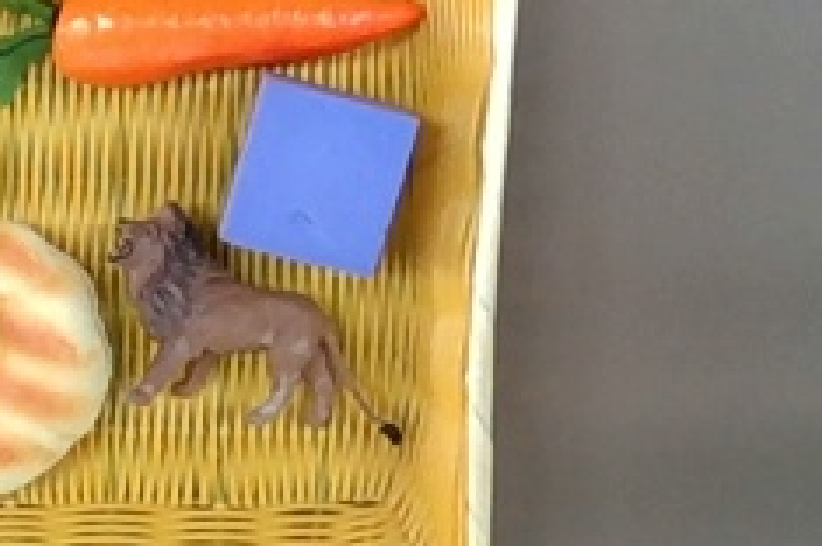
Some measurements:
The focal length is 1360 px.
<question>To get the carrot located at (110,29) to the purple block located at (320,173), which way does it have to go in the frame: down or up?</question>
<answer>down</answer>
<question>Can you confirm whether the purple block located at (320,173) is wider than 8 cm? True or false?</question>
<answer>False</answer>
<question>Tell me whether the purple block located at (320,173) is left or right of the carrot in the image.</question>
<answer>right</answer>
